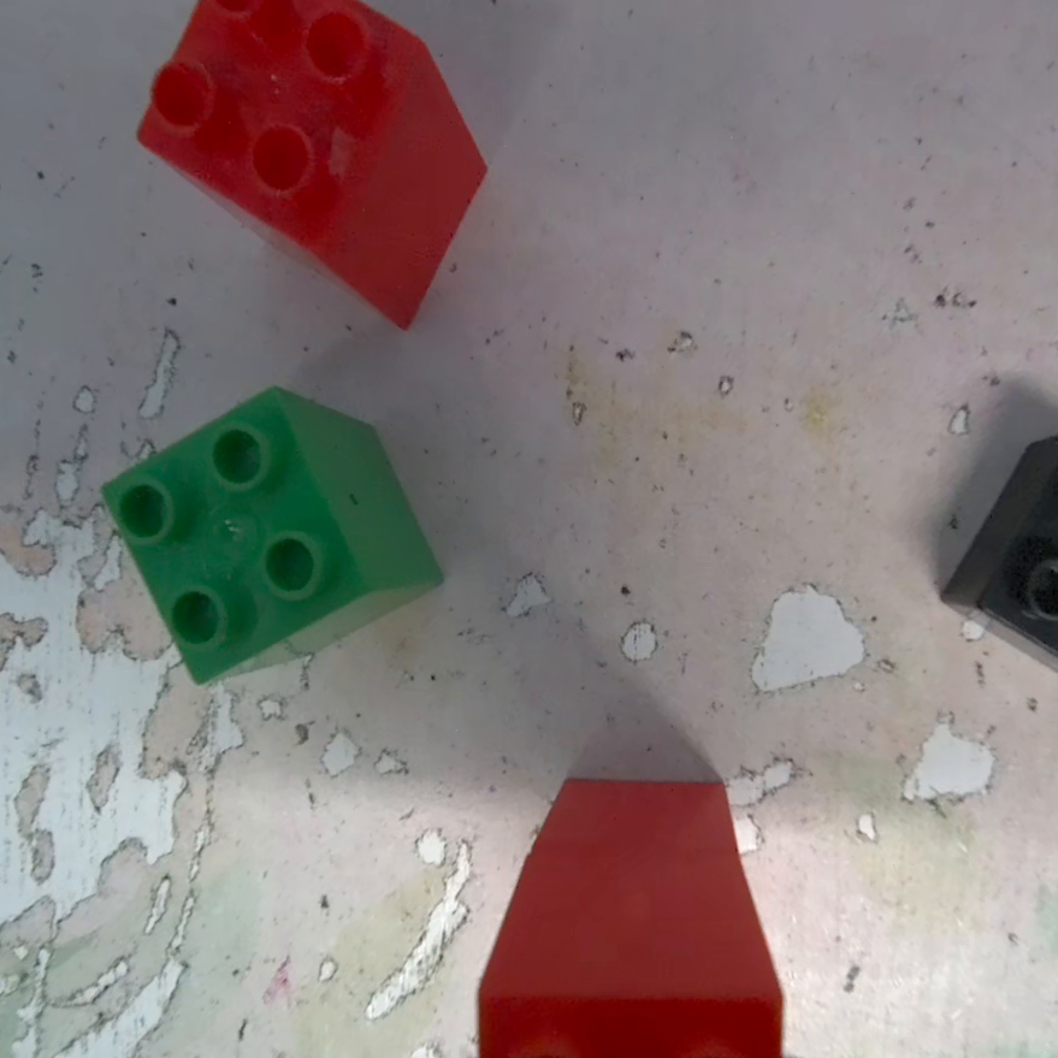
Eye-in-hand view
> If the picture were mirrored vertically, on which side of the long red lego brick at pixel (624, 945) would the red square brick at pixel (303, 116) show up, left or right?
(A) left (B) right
A
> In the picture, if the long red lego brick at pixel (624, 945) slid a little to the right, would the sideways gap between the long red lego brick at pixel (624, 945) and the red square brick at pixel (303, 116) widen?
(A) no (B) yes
B
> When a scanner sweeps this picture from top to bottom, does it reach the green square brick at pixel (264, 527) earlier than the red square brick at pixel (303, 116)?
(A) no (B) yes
A
